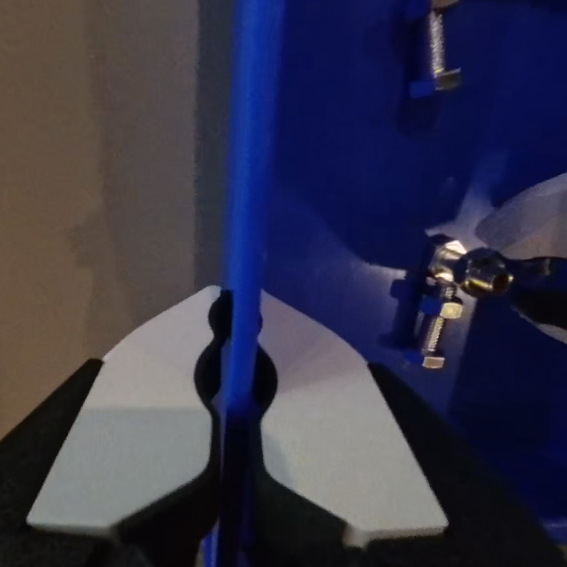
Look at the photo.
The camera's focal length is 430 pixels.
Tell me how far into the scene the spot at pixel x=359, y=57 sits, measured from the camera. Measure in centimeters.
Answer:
17.3
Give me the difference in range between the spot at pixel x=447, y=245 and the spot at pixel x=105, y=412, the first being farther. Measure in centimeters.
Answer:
11.5
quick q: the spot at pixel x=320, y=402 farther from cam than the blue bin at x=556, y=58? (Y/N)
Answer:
N
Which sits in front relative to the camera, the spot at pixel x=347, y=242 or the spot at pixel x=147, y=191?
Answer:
spot at pixel x=147, y=191
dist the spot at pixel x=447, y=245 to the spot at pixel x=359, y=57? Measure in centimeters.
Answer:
8.1
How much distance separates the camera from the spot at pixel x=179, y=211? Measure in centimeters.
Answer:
16.8
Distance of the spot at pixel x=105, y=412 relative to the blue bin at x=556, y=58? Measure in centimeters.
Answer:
21.1
